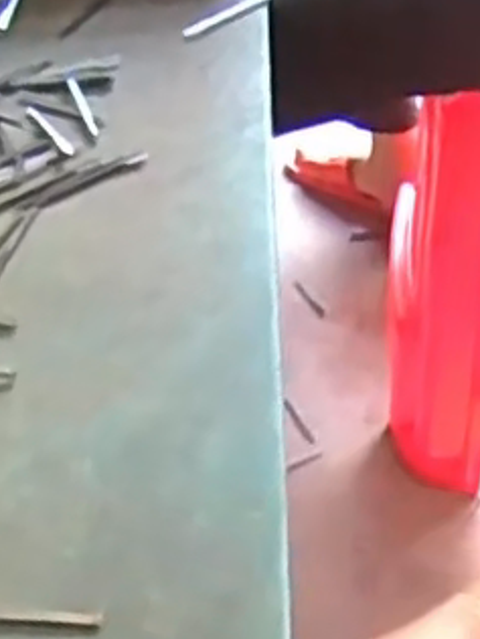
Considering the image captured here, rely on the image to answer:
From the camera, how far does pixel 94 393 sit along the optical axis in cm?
55.0

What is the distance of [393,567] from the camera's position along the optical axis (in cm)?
121.8

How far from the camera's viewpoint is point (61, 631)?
46.7 centimetres

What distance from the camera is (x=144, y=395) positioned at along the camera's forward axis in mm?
545

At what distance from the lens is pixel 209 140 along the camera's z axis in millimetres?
681

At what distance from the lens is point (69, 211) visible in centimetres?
64.6

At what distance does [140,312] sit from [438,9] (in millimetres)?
447

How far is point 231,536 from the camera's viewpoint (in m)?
0.481

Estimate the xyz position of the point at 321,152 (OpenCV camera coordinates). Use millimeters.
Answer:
(106, -218, 1543)

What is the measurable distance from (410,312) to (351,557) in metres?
0.253

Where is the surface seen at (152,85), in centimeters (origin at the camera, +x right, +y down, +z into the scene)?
(-5.3, -14.3, 72.3)

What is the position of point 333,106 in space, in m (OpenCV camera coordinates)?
(0.080, -0.183, 1.009)

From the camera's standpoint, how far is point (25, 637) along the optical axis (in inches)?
18.36

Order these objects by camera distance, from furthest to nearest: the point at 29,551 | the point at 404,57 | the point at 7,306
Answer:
the point at 404,57, the point at 7,306, the point at 29,551

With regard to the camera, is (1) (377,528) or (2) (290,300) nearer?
(1) (377,528)

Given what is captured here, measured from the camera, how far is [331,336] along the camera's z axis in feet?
4.588

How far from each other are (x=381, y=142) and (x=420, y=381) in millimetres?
377

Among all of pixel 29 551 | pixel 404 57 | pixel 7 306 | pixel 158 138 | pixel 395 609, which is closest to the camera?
pixel 29 551

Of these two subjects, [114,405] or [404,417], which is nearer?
[114,405]

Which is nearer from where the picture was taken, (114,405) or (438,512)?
(114,405)

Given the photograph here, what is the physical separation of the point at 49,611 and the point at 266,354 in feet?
0.497

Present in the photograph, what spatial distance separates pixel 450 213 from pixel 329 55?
0.186 m

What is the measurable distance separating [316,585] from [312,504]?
0.080 m
